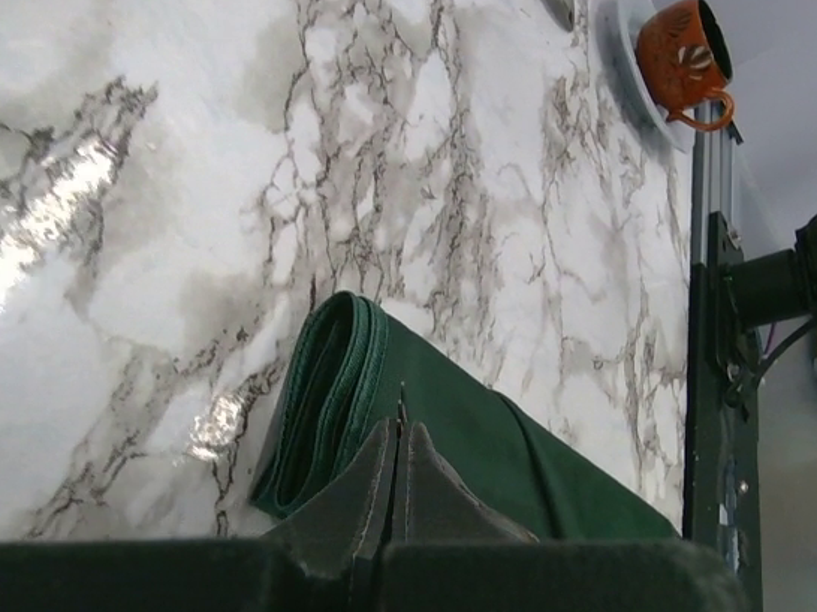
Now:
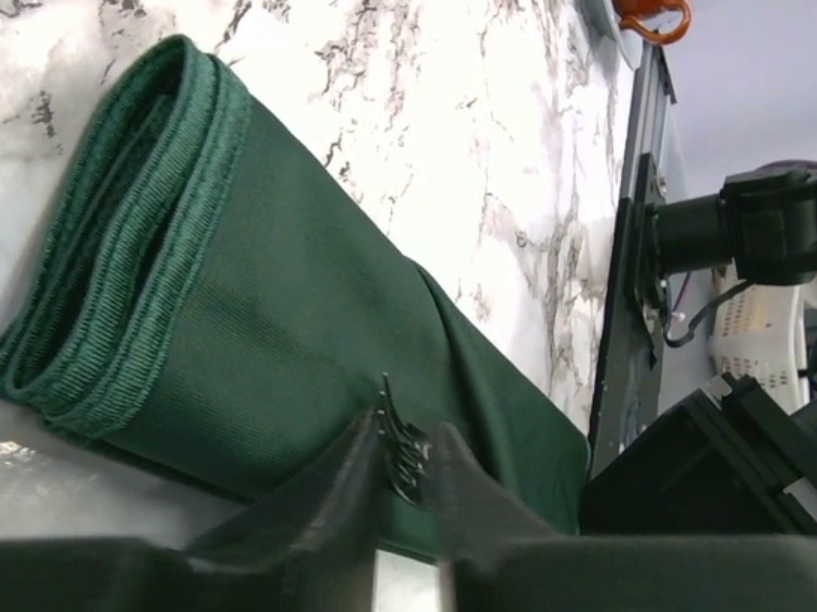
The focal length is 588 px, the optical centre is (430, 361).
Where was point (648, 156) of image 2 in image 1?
[717, 215]
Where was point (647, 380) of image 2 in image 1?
[742, 436]
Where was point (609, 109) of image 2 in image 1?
[670, 192]
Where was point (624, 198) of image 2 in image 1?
[697, 264]
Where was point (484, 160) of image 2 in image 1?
[557, 313]
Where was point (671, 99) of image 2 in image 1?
[736, 141]
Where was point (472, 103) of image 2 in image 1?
[541, 271]
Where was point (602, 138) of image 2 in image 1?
[665, 225]
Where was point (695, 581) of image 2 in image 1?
on the gripper
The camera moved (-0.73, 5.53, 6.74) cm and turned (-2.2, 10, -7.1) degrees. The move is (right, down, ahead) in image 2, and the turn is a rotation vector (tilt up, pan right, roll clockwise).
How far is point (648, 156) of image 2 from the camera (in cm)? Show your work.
In image 1: (717, 215)
Lens distortion: small
With the camera's turn undone = (717, 215) rotated by (2.2, -10, 7.1) degrees = (617, 230)
Shift in y = 230 - 156 = 74 px
Pixels from centre = 230 - 361 = -131 px
Depth = (focal length * move down - pixels from centre * move ahead) / shift = (588 * 5.53 - (-131) * 6.74) / 74 = (3251.64 - (-882.94)) / 74 = 4134.58 / 74 = 55.9 cm
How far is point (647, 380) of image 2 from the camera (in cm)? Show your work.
In image 1: (742, 436)
Lens distortion: small
With the camera's turn undone = (742, 436) rotated by (2.2, -10, 7.1) degrees = (610, 438)
Shift in y = 438 - 380 = 58 px
Pixels from centre = 438 - 361 = 77 px
Depth = (focal length * move down - pixels from centre * move ahead) / shift = (588 * 5.53 - 77 * 6.74) / 58 = (3251.64 - 518.98) / 58 = 2732.66 / 58 = 47.1 cm
